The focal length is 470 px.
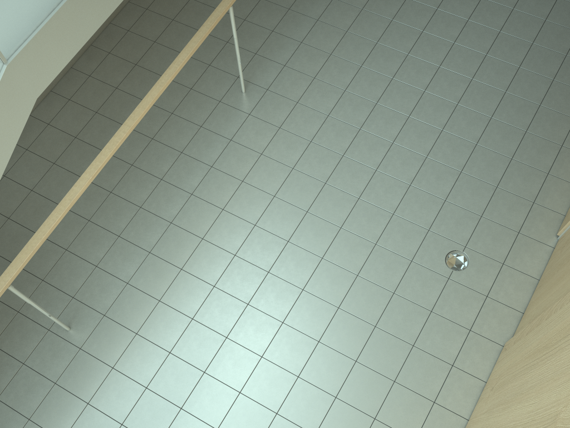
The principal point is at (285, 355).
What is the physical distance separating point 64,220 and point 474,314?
350cm

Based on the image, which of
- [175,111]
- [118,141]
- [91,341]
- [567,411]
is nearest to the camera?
[567,411]

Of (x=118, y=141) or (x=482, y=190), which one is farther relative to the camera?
(x=482, y=190)

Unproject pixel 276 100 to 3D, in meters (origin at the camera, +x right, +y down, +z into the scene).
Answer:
(-0.08, -2.36, 4.37)

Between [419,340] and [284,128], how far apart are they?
228cm

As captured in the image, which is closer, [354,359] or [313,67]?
[354,359]

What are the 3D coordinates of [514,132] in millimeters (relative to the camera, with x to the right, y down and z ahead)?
(2008, -1956, 4145)

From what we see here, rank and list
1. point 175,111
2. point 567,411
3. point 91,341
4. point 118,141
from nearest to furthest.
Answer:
1. point 567,411
2. point 118,141
3. point 91,341
4. point 175,111

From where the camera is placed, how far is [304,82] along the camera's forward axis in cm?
441

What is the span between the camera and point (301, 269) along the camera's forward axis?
3.85m

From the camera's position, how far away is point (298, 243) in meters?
3.92

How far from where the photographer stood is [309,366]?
3.61 meters

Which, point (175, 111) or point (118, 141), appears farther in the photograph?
point (175, 111)

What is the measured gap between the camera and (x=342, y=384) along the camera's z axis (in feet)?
11.7

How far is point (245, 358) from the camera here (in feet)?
12.0

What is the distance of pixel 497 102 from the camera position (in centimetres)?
425

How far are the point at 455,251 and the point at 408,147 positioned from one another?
107 centimetres

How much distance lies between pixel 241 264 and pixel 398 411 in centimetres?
170

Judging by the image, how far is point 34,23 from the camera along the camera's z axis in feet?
8.17

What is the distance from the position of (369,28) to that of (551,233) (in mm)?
2664

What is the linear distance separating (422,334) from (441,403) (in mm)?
547

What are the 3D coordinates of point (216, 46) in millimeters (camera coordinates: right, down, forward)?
(-668, -3002, 4597)

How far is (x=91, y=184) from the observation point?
13.8ft
